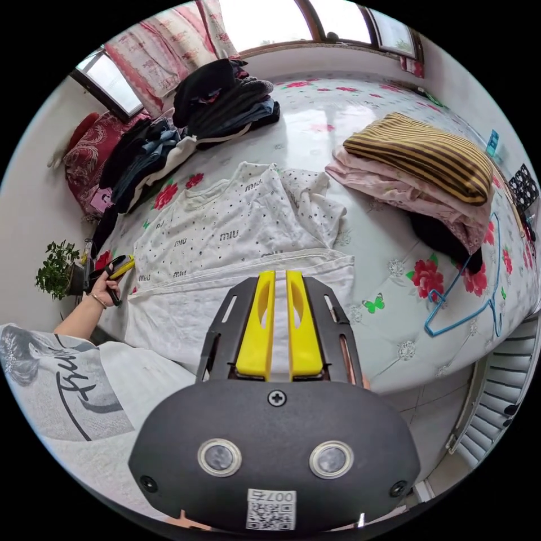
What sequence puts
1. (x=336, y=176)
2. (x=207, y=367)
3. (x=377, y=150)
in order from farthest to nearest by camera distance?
1. (x=336, y=176)
2. (x=377, y=150)
3. (x=207, y=367)

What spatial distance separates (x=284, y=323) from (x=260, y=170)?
1.401 feet

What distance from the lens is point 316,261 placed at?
1.018ft

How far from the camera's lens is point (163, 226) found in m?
0.480

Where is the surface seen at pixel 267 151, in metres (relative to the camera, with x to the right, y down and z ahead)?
(-0.016, -0.436, 0.452)

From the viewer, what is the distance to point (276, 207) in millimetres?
367

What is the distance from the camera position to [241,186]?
1.398 ft

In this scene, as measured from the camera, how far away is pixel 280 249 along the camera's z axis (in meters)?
0.338

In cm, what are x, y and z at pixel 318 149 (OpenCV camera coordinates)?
(14.9, -40.9, 39.6)

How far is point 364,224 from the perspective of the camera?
30.2 cm

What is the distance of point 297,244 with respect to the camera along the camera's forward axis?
1.082ft

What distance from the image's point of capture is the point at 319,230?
12.68 inches

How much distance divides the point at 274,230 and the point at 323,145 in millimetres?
364

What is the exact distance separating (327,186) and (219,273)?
0.344m

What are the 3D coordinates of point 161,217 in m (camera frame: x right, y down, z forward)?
(-0.424, -0.228, 0.497)

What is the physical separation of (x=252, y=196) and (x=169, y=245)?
307 mm

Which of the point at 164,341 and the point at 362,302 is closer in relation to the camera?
the point at 362,302

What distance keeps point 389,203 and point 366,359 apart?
0.332 meters

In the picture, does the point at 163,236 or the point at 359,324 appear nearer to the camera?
the point at 359,324

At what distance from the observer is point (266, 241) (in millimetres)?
353

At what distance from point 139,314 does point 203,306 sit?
11.83 inches

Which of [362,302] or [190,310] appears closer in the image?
[362,302]

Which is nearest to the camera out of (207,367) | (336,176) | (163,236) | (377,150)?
(207,367)
